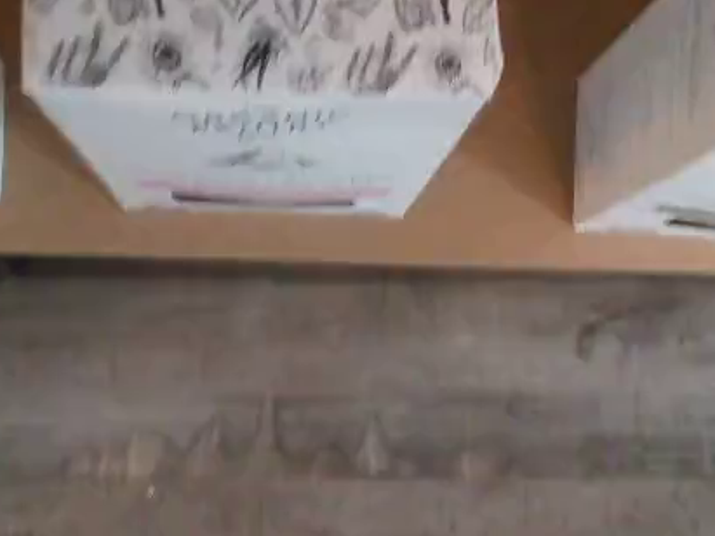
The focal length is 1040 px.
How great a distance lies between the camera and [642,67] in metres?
0.369

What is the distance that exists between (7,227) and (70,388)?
0.097 m

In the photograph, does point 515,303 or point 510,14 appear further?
point 515,303

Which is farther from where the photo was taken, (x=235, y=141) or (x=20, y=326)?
(x=20, y=326)

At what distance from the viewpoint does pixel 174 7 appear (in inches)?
10.31

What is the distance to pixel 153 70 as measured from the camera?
0.262 metres

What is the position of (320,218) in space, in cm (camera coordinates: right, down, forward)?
(-1.5, -2.1, 44.3)

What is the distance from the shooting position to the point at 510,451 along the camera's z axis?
0.510m

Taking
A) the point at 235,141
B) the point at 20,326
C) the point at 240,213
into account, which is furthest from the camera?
the point at 20,326

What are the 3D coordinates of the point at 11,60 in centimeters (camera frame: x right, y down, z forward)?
(-14.6, -8.7, 43.7)

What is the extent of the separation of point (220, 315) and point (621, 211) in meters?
0.201

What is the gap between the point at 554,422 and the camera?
0.514 meters

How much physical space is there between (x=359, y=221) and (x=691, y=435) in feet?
0.667

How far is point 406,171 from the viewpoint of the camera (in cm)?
35.5

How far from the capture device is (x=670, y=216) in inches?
15.92

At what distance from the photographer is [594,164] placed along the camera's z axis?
425 millimetres

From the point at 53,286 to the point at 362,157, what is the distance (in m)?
0.232

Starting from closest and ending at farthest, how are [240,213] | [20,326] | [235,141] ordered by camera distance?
[235,141], [240,213], [20,326]

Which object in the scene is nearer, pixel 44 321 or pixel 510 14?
pixel 510 14

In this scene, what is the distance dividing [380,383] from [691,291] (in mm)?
162

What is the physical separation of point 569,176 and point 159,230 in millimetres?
177

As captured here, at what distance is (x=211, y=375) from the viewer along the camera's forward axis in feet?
1.650

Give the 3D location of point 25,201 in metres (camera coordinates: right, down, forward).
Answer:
(-0.140, -0.028, 0.435)
